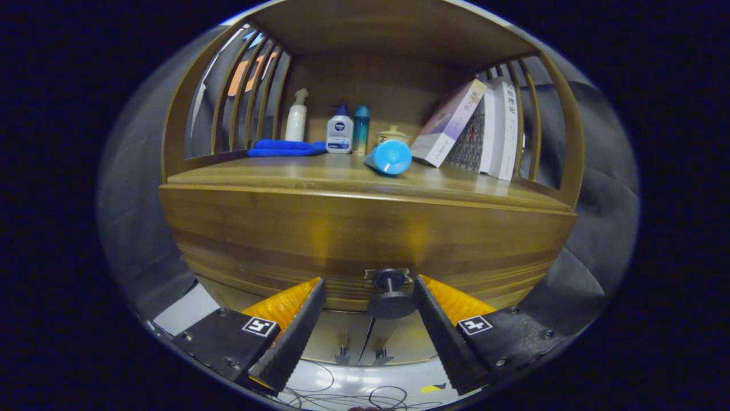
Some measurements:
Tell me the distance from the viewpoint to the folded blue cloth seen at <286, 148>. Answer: 0.332 m
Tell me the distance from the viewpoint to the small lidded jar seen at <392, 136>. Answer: 0.393 m
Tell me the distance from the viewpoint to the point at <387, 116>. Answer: 0.439 m
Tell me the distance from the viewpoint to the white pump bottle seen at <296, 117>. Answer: 0.387 m
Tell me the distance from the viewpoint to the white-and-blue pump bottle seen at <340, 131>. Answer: 0.414 m
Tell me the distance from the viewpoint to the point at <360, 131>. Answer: 0.432 m
